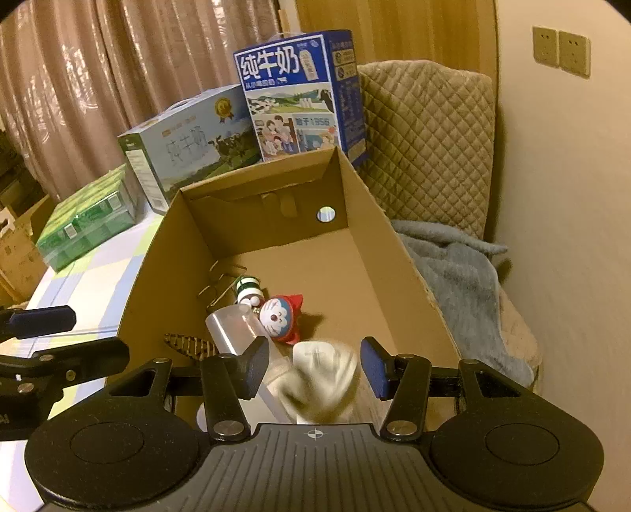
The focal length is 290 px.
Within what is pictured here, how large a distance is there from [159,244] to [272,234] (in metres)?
0.173

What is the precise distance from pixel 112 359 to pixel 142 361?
9.7cm

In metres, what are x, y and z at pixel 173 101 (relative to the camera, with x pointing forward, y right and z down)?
(1.206, -0.733, -0.889)

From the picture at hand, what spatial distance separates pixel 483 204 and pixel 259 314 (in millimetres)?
702

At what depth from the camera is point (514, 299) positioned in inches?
30.15

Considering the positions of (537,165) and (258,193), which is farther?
(537,165)

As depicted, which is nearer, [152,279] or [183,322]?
[152,279]

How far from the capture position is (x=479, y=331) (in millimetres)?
569

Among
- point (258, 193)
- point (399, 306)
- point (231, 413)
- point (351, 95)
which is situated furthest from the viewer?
point (351, 95)

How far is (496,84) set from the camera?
0.559m

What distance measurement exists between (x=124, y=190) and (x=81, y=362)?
61.7 centimetres

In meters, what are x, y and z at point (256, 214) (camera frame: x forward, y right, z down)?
(0.388, -0.080, -0.080)

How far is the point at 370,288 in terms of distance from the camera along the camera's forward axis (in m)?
0.344

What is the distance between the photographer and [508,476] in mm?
36

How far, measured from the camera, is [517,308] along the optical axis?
0.752m

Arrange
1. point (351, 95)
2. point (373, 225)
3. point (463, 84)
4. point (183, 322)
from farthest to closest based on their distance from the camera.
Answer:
1. point (463, 84)
2. point (351, 95)
3. point (183, 322)
4. point (373, 225)

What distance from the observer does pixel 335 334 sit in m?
0.309

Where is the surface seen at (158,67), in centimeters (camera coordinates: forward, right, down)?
(104.9, -78.7, -103.0)

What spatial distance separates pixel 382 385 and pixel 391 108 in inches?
24.82

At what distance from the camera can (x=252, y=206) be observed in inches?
14.95

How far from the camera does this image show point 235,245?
16.53 inches

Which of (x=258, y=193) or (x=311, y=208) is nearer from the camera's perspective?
(x=258, y=193)

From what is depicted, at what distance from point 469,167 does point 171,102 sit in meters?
1.402
